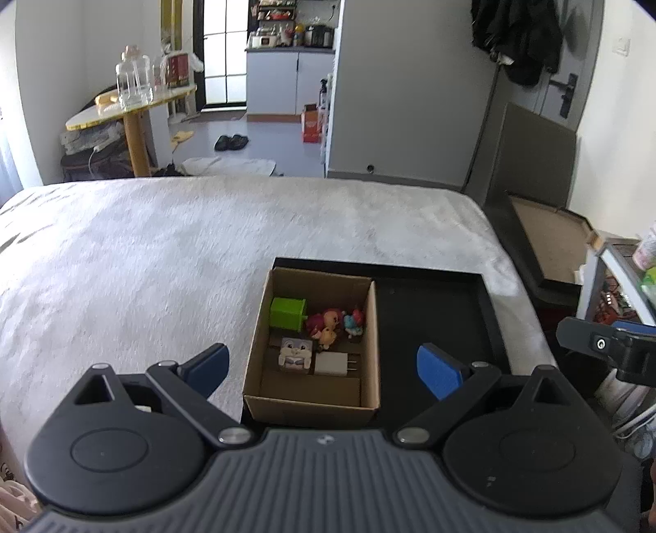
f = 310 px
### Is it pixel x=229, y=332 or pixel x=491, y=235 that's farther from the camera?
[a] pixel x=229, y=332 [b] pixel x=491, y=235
[b] pixel x=491, y=235

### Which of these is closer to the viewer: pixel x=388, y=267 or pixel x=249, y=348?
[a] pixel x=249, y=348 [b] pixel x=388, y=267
[a] pixel x=249, y=348

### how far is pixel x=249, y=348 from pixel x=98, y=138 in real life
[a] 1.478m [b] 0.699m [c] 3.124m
[a] 1.478m

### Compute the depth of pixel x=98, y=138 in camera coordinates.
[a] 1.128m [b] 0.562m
[a] 1.128m

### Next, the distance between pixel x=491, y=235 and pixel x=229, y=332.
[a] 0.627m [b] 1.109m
[a] 0.627m

